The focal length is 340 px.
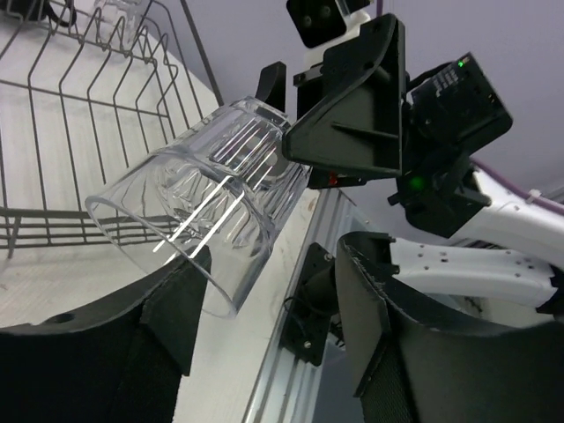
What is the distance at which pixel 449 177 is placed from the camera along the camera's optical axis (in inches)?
11.87

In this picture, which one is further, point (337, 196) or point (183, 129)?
point (337, 196)

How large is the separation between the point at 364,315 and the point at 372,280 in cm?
1.2

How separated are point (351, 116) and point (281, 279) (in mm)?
367

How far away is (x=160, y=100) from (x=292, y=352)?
1.374 feet

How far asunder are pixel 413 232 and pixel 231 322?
0.510m

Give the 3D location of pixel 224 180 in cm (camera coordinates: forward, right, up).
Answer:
(14.1, -2.6, 1.4)

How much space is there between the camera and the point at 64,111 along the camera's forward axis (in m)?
0.412

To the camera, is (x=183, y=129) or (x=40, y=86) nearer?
(x=40, y=86)

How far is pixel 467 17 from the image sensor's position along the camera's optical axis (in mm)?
524

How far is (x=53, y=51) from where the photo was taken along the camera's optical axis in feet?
1.453

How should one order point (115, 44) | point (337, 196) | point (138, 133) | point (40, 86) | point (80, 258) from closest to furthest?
point (80, 258) < point (40, 86) < point (138, 133) < point (115, 44) < point (337, 196)

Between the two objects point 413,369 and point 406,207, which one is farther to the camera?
point 406,207

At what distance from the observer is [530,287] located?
40.4cm

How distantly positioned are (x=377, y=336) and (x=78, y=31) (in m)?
0.592

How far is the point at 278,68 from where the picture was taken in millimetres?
260

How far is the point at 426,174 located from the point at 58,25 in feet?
1.650

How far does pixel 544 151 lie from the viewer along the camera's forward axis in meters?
0.610

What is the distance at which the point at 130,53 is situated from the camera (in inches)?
20.59

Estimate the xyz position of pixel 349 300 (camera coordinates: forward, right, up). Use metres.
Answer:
(0.119, 0.022, -0.030)

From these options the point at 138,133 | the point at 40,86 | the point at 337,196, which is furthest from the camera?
the point at 337,196

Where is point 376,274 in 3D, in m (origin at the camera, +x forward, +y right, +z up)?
(0.110, 0.029, -0.019)

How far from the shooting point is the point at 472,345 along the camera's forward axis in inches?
1.95
